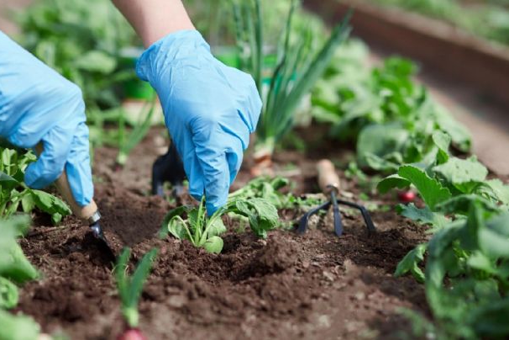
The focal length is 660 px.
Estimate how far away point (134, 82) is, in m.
3.764
